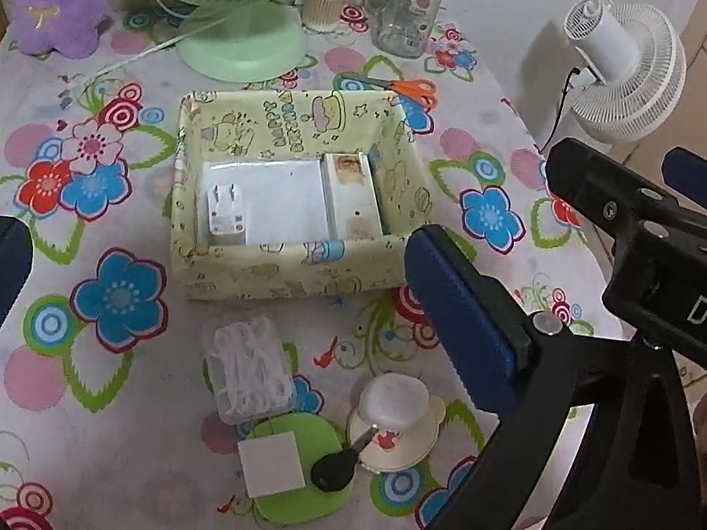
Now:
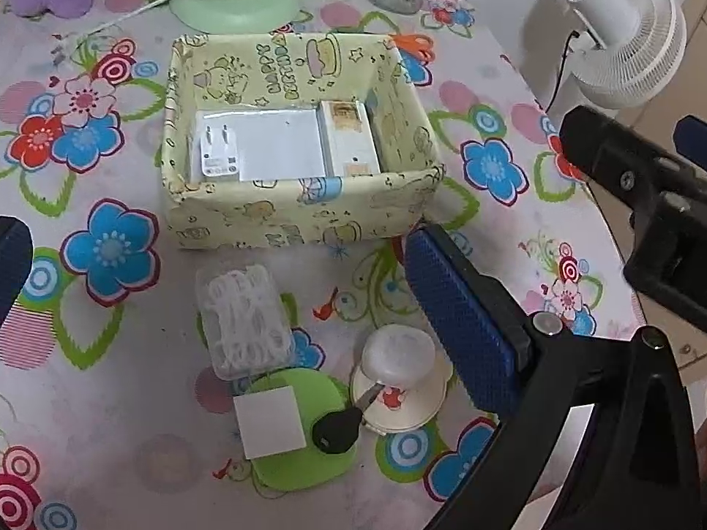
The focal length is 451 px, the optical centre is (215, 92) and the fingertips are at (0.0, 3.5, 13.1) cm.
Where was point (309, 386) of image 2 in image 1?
[308, 430]
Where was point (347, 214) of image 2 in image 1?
[348, 271]
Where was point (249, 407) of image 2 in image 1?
[252, 450]
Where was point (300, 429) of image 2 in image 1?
[299, 470]
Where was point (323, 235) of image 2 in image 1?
[324, 288]
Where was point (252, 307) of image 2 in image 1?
[256, 357]
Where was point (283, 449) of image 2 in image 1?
[284, 488]
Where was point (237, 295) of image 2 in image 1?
[241, 345]
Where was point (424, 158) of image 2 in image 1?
[424, 217]
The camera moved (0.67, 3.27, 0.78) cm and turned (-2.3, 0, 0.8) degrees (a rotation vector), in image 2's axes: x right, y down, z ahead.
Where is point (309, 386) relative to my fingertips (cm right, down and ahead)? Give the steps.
Same point in image 1: (308, 430)
Lens distortion: too large to triangulate
Depth by eye ~ 26.1 cm
Right of the camera ~ 6.6 cm
Down from the camera ~ 20.5 cm
Offset = (right, down, depth) - fingertips = (6.6, 20.5, 26.1) - (0.0, 3.5, 13.1) = (6.6, 17.0, 13.0) cm
Is that point where the fingertips would close? no
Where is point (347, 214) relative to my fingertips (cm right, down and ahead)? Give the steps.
Same point in image 1: (348, 271)
Lens distortion: too large to triangulate
Depth by eye ~ 30.6 cm
Right of the camera ~ 9.5 cm
Down from the camera ~ 8.8 cm
Offset = (right, down, depth) - fingertips = (9.5, 8.8, 30.6) - (0.0, 3.5, 13.1) = (9.5, 5.3, 17.5) cm
Is that point where the fingertips would close? no
